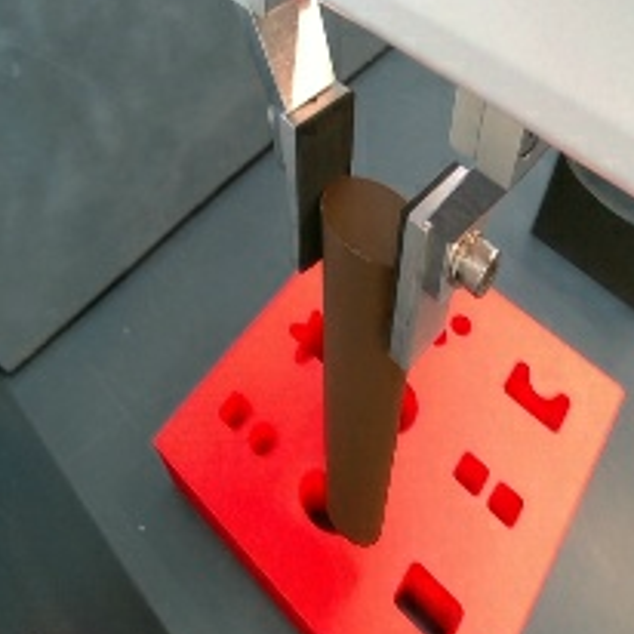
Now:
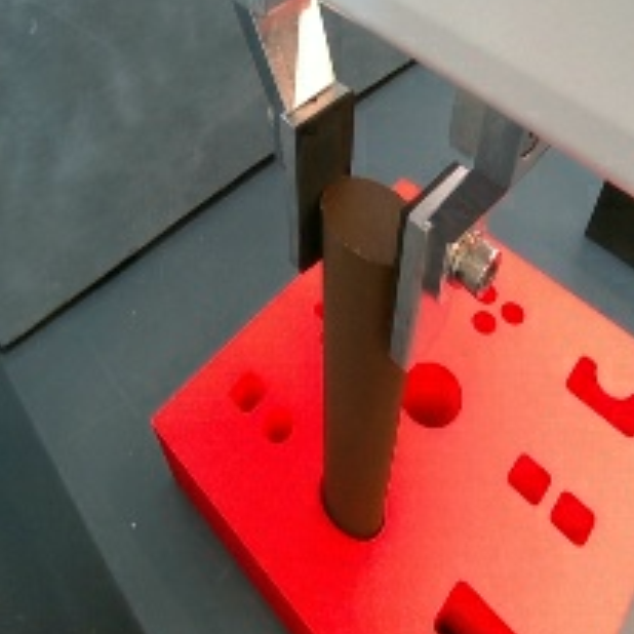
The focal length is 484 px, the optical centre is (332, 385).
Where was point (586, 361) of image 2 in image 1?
[521, 365]
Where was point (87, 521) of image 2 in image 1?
[101, 527]
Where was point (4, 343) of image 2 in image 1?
[10, 368]
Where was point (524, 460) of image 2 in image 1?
[467, 457]
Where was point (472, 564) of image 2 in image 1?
[424, 547]
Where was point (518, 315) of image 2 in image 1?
[466, 326]
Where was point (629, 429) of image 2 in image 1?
[554, 424]
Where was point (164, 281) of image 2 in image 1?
[152, 298]
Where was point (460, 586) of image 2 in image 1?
[414, 565]
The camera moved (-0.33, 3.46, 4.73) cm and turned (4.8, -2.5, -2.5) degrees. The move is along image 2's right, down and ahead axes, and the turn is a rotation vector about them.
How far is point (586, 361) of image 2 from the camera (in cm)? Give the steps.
Same point in image 1: (521, 365)
Lens distortion: small
Corrected for the turn = (521, 365) rotated by (-4.8, 2.5, 2.5) degrees = (546, 414)
Shift in y = 414 − 361 = 53 px
Pixels from centre = 414 − 385 = 29 px
Depth = (focal length × move down − pixels from centre × move ahead) / shift = (484 × 3.46 − 29 × 4.73) / 53 = (1674.64 − 137.17) / 53 = 1537.47 / 53 = 29.0 cm
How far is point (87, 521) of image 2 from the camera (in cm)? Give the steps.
Same point in image 1: (101, 527)
Lens distortion: small, but non-square pixels can throw off triangulation
Depth by eye ≈ 29.3 cm
